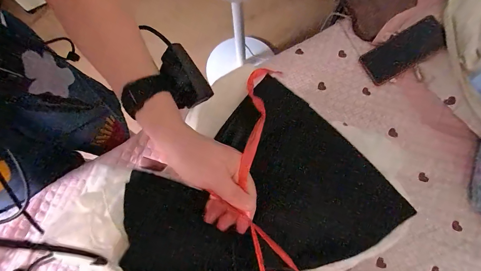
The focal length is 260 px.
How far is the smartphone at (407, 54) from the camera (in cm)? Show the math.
Opposite edges: (366, 72), (443, 27)
Physical span parallel to the image plane ≈ 18.7 cm
Span in pixels = sqrt((443 - 366)^2 + (72 - 27)^2) = 89 px
Depth = focal length * physical span / span in pixels = 260 * 18.7 / 89 = 54.6 cm
